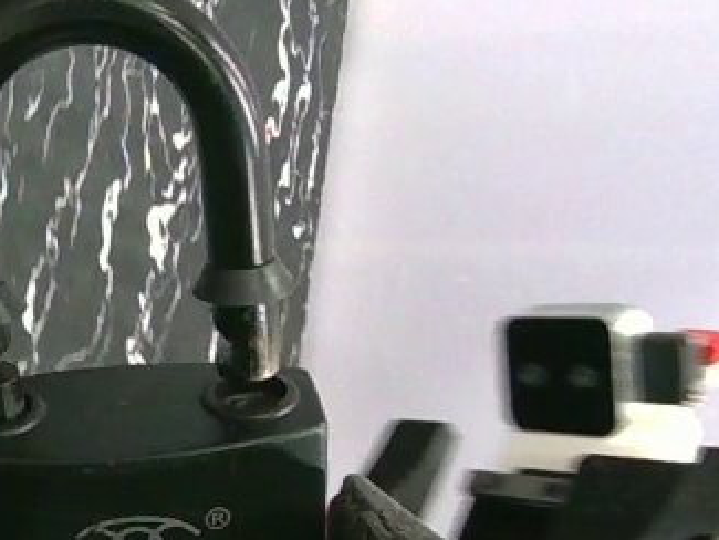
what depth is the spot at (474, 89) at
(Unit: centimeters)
That's 85.4 centimeters.
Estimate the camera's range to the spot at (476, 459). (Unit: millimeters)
776 millimeters or so.
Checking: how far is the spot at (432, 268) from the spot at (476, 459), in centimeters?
Estimated: 16.1 centimeters.
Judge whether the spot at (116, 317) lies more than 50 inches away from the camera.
No
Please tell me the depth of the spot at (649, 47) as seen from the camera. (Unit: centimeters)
Roughly 81.3 centimeters.
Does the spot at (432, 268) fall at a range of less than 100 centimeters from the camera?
Yes
